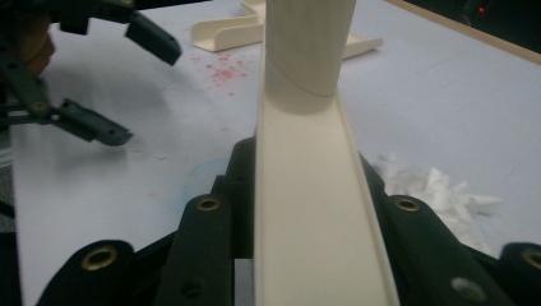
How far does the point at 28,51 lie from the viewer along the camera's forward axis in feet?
0.603

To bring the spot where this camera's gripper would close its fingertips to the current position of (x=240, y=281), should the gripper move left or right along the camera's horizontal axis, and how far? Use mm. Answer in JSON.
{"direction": "left", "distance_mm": 22}

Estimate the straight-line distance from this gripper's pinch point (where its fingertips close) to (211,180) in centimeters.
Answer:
7.9

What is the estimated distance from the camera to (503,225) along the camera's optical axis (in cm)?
16.6

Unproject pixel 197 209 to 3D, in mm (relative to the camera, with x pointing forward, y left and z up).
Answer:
(71, 19, -15)

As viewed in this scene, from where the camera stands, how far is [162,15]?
1.114 ft

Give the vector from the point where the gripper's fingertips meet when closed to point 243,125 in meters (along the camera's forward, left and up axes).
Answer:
(0.100, 0.029, 0.027)

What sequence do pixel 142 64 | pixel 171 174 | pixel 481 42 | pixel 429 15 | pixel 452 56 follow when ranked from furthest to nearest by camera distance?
pixel 429 15, pixel 481 42, pixel 452 56, pixel 142 64, pixel 171 174

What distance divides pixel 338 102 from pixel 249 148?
0.036 metres

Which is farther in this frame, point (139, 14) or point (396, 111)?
point (396, 111)

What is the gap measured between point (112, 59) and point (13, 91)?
0.137 meters

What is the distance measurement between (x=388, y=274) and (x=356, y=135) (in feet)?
0.531

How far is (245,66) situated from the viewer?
0.271 meters

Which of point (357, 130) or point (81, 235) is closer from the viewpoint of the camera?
point (81, 235)

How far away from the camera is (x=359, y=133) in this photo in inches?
8.48

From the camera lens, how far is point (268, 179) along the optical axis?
7.9cm

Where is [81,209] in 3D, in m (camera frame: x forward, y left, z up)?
(0.156, 0.107, -0.032)

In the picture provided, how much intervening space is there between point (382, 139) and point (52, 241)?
217 millimetres

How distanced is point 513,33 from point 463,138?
1.690 metres

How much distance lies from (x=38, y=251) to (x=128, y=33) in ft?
0.497

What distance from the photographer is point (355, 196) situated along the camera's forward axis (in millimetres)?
75

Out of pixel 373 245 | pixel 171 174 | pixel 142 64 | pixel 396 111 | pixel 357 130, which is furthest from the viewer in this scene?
pixel 142 64

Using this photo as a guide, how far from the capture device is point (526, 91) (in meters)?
0.276

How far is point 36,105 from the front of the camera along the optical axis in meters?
0.146

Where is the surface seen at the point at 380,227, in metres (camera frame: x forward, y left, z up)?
(0.074, -0.029, -0.020)

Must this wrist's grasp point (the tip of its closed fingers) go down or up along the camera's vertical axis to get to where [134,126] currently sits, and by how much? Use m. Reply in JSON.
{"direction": "up", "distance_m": 0.026}

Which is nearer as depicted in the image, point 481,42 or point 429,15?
point 481,42
